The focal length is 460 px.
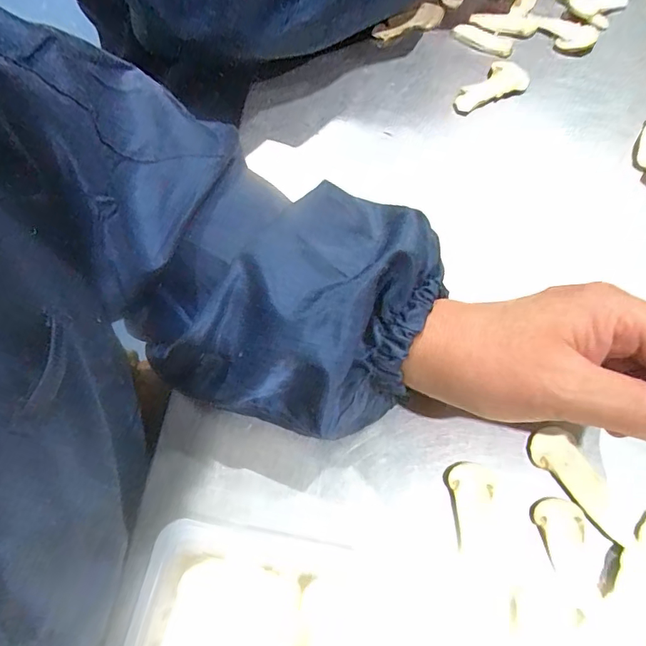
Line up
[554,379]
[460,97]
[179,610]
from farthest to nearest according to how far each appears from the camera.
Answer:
[460,97] → [179,610] → [554,379]

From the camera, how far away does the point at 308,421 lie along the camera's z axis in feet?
0.772

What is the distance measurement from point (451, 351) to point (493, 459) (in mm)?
92

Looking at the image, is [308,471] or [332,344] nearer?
[332,344]

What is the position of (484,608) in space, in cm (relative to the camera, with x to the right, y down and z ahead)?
(8.1, 14.3, 23.1)

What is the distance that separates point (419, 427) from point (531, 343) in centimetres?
10.0

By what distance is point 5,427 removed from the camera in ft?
0.535

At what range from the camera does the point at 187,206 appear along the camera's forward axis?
0.251 m

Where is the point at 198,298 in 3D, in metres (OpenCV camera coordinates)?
(-0.069, -0.013, 0.258)

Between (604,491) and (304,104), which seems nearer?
(604,491)

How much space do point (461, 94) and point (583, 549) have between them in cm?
34.0

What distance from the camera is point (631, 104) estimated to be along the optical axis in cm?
37.6

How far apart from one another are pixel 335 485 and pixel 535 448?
0.377ft

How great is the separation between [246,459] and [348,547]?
0.242 ft

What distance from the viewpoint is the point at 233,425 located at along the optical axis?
0.276m

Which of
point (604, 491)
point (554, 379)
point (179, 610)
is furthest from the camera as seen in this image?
point (604, 491)

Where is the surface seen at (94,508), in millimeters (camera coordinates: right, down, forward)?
(-100, 82, 203)

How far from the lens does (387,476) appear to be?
262 millimetres

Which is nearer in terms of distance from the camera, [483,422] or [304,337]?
[304,337]

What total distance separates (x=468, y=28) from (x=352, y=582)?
0.457 m

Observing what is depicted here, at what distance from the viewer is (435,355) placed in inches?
8.33

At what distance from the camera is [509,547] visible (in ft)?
0.795

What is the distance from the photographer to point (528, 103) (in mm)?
381
